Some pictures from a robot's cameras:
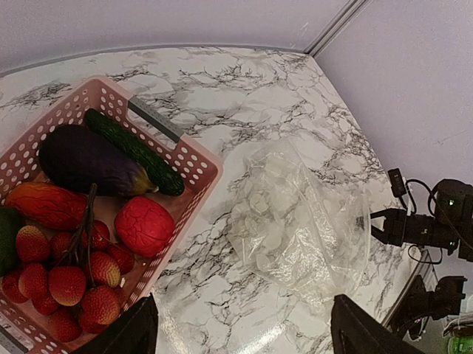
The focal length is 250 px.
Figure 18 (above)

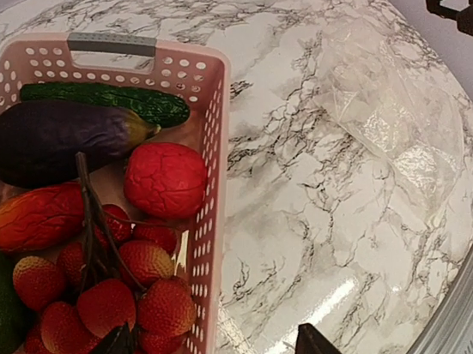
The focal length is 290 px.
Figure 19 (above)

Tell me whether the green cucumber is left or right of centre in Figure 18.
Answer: Left
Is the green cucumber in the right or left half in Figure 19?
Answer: Left
